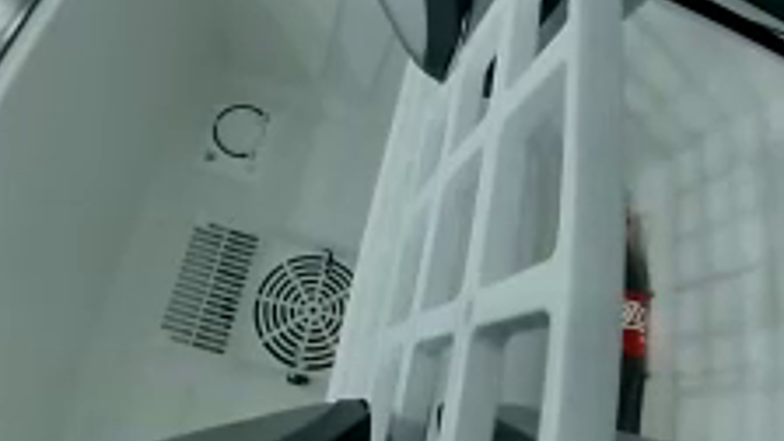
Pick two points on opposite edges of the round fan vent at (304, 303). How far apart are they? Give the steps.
Real span ≈ 8.2 cm
Edges: (304, 253), (304, 369)
Span in the image = 369 − 253 = 116 px
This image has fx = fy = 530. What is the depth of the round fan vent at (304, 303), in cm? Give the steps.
Depth = focal length × real span / span in the image = 530 × 8.2 / 116 = 37.5 cm
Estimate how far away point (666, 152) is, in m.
0.390
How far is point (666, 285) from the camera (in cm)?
36.9
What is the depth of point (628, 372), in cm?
34.7
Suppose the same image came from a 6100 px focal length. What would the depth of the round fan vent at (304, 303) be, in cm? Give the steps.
Depth = focal length × real span / span in the image = 6100 × 8.2 / 116 = 431.2 cm
